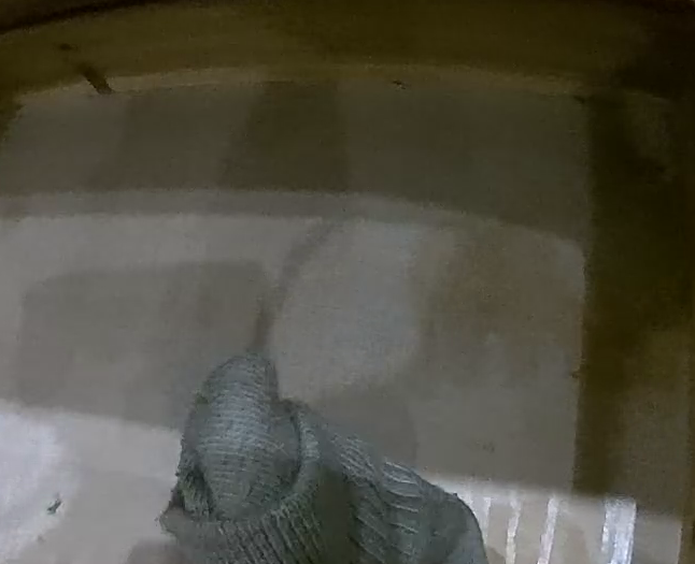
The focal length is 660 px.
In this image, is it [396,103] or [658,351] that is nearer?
[658,351]

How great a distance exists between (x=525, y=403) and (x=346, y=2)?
0.16m

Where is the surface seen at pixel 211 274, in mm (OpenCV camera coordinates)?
(-50, -3, 242)

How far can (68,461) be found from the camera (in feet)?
0.71

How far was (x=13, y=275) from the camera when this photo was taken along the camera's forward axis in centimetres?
25.9

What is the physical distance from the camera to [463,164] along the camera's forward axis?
247 millimetres

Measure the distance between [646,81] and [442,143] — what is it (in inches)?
3.43

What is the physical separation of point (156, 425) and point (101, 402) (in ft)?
0.08

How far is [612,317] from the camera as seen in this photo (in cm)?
21.2

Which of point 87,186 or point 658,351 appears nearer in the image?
point 658,351

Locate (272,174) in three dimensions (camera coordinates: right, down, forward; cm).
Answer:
(-2.9, -4.3, 25.8)

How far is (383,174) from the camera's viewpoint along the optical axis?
25.0 cm

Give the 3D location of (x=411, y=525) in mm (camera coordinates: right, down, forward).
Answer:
(11, 41, 106)

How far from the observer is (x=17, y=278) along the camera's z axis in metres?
0.26

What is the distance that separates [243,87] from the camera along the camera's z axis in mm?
283

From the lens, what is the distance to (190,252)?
0.814ft

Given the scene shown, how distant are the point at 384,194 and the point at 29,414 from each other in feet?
0.51

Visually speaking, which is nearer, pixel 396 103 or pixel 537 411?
pixel 537 411

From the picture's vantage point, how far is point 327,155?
25.8 cm

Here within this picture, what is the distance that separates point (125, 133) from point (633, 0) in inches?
9.57

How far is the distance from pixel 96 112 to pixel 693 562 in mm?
301
